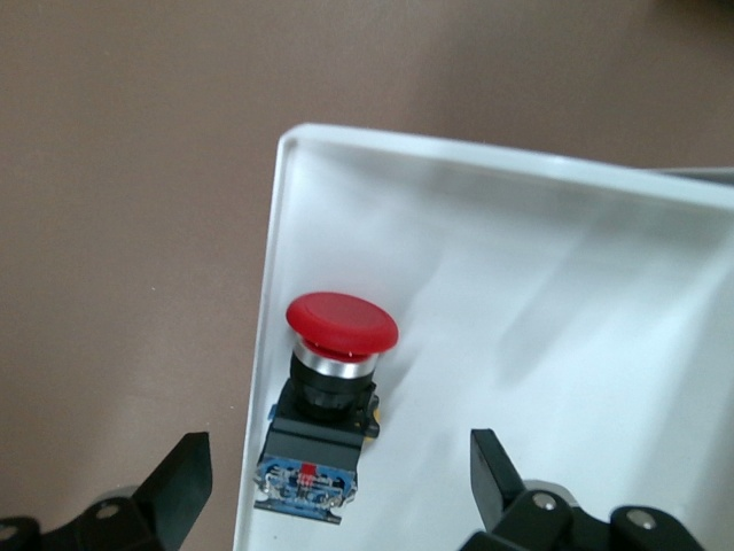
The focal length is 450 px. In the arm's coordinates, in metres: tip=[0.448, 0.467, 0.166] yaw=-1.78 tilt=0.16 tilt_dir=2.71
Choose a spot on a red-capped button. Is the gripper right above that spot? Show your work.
Red-capped button: at (337, 324)
Where the gripper would land: (350, 370)
Gap right in the image ≈ -0.006 m
Gap up in the image ≈ 0.022 m
Image right, in the arm's axes = (cos(yaw), sin(yaw)) = (cos(-1.78), sin(-1.78)) = (-0.208, -0.978)
Image up, in the arm's axes = (-sin(yaw), cos(yaw)) = (0.978, -0.208)
Move = gap right × image right + gap up × image up = -0.006 × (-0.208, -0.978) + 0.022 × (0.978, -0.208) = (0.023, 0.001) m
Goal = tip + move = (0.448, 0.467) + (0.023, 0.001) = (0.471, 0.468) m
Distance to move = √(0.023² + 0.001²) = 0.023 m
Lined up (within 0.02 m)? 0.023 ≥ 0.02, so no
